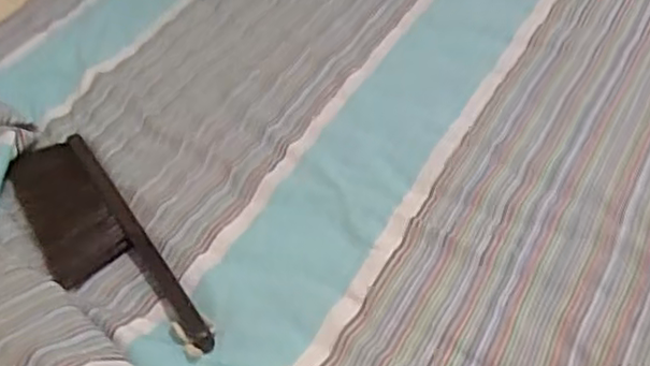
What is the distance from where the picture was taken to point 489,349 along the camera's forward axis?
23.95 inches

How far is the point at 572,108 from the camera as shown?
30.79 inches

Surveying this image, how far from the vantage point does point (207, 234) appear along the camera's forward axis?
734 millimetres

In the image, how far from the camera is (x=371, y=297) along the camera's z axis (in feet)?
2.131

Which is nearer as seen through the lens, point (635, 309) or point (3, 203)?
point (635, 309)

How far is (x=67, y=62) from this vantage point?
3.463 ft

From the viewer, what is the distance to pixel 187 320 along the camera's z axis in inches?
25.64

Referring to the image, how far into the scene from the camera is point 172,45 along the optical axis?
1.014 m

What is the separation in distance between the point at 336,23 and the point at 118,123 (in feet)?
1.039

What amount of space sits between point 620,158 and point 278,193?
1.139 feet

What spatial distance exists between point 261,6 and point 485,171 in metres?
0.469

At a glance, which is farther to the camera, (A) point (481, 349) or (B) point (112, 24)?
(B) point (112, 24)

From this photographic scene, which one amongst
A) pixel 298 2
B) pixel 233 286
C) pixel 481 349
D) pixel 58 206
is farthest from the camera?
pixel 298 2

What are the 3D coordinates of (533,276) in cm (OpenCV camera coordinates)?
(18.5, 8.3, 64.9)

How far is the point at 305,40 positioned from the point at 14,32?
46.9cm

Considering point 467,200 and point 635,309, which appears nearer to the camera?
point 635,309

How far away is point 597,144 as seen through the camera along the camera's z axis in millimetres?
742

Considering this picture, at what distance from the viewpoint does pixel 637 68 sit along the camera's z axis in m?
0.805

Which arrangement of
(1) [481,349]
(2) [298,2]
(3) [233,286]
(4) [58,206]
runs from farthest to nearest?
(2) [298,2] → (4) [58,206] → (3) [233,286] → (1) [481,349]

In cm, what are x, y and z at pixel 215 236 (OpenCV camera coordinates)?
(-10.9, 5.3, 73.0)

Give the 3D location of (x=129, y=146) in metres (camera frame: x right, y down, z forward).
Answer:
(-0.227, -0.043, 0.850)

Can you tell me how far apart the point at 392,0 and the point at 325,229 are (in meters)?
0.392

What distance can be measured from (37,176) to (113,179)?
0.290 ft
